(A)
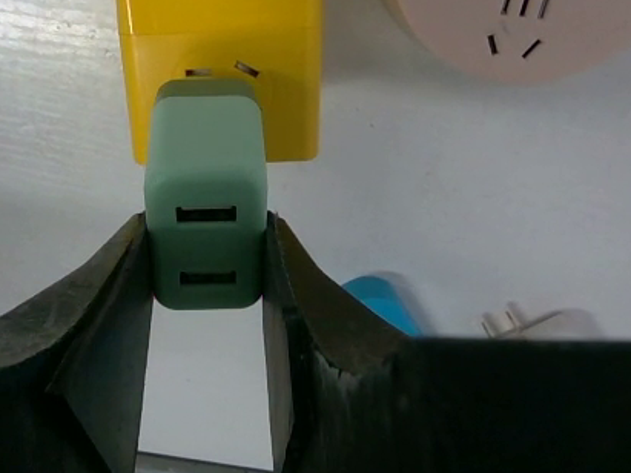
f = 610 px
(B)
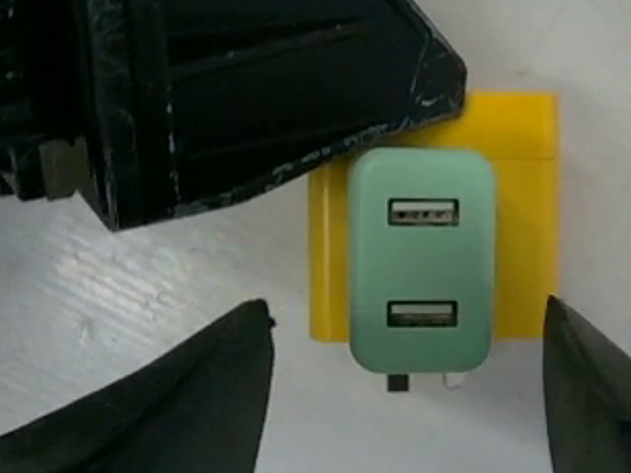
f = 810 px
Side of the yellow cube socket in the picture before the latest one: left.
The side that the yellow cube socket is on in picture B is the right.
